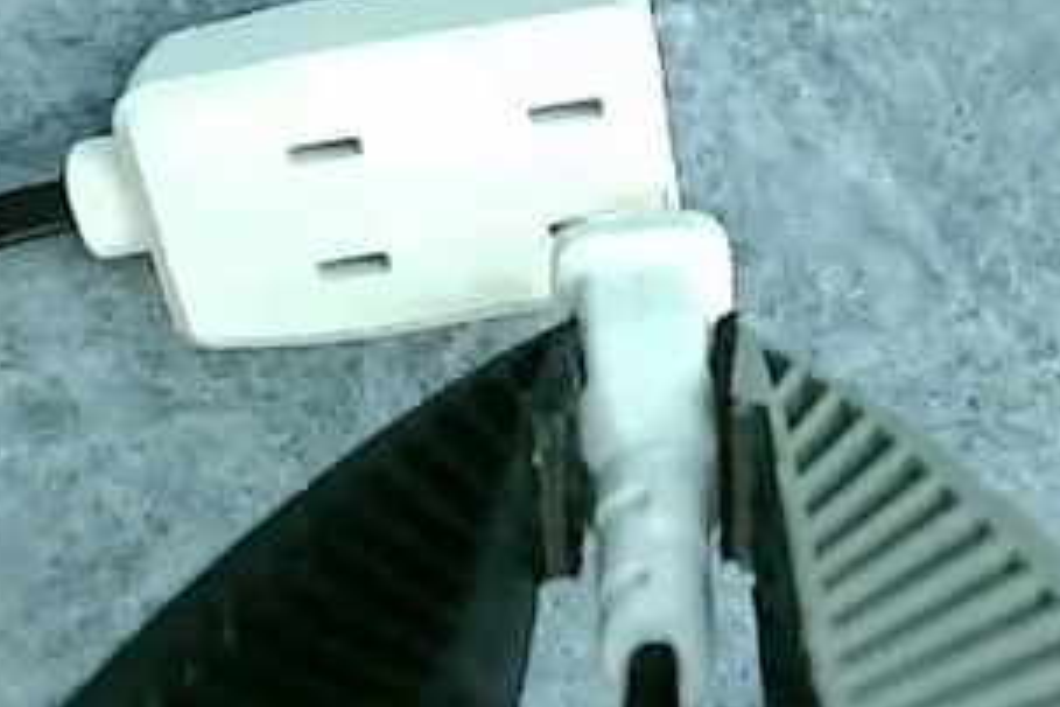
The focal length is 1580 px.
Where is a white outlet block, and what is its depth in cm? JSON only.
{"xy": [390, 159], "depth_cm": 14.2}
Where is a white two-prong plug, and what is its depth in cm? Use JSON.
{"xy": [638, 313], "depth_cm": 13.5}
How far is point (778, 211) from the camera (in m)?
0.173
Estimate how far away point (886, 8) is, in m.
0.166
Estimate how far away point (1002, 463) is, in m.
0.191
